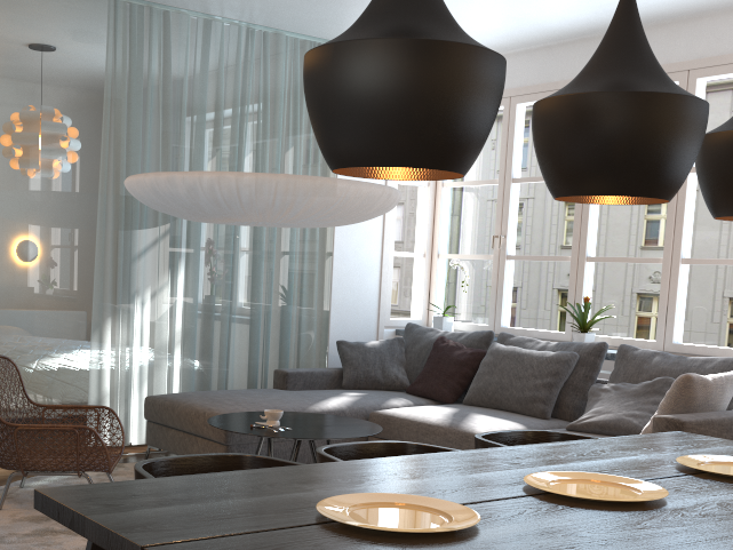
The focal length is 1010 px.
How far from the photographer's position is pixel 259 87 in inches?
268

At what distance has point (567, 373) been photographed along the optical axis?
19.2 ft

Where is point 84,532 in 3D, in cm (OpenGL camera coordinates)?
(-58, -53, -202)

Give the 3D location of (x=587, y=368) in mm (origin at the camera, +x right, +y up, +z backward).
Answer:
(1261, -543, -5889)

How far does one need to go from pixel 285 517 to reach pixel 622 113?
3.87 ft

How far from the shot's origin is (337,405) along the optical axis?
5.94 m

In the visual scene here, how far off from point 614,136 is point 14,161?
4.24m

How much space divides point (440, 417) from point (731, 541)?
354cm

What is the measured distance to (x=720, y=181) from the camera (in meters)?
2.95

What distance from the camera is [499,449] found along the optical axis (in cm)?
316

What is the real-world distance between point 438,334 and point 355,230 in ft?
3.37

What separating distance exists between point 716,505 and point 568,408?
3339mm

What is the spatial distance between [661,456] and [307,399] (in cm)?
311

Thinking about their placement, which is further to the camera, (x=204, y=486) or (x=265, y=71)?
(x=265, y=71)

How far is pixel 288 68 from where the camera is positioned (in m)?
6.95

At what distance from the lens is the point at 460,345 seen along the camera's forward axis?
657 centimetres

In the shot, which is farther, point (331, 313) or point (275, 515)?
point (331, 313)

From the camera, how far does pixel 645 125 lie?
2.39 metres

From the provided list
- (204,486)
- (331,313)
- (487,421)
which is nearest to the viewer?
(204,486)

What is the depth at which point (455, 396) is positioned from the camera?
6333mm

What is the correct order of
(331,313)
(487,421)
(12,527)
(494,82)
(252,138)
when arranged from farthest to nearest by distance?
(331,313)
(252,138)
(487,421)
(12,527)
(494,82)

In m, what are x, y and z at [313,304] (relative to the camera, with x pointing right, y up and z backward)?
(-0.37, -0.21, -7.14)

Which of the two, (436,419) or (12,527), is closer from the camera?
(12,527)
